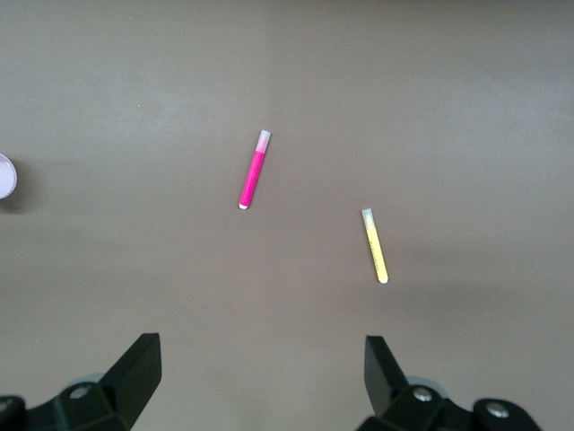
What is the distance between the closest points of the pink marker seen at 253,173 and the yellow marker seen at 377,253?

approximately 0.182 m

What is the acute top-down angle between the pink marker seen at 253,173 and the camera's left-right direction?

approximately 73°

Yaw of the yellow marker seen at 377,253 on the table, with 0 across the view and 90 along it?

approximately 74°

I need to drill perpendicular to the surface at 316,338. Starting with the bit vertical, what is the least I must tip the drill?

approximately 0°

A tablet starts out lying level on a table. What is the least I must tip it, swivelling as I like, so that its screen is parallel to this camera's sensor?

approximately 8°

